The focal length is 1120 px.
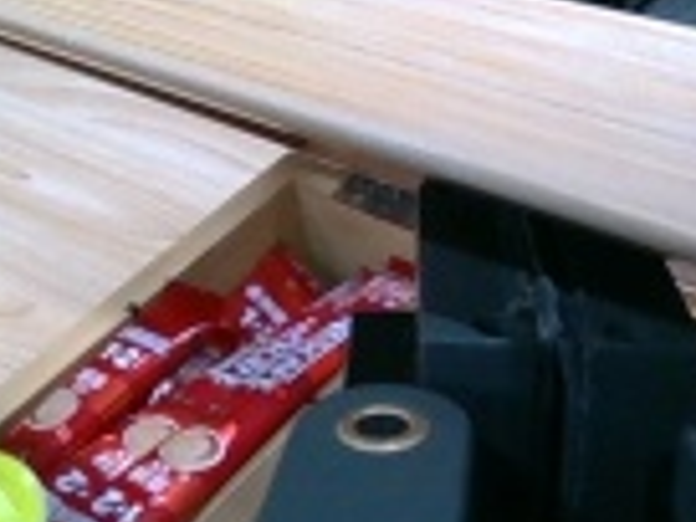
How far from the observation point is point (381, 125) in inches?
3.10

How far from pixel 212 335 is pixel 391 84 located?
23.6cm

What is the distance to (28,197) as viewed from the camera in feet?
1.661

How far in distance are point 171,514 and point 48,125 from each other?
1.109 ft

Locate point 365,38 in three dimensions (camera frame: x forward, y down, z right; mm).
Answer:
(81, -16, 1)

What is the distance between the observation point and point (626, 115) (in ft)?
0.231

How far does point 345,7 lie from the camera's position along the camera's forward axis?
8.3cm

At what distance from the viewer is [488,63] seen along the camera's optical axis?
0.076m

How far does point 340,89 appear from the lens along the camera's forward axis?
0.266 feet

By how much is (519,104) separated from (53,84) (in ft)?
1.765

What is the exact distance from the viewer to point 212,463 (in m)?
0.265

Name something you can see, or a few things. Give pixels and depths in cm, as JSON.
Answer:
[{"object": "raised wooden lid", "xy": [365, 43], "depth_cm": 8.1}]

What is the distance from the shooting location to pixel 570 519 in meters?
0.080

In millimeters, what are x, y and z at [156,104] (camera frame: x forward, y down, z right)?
(548, -77, -92)

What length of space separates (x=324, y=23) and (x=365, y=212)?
0.837ft
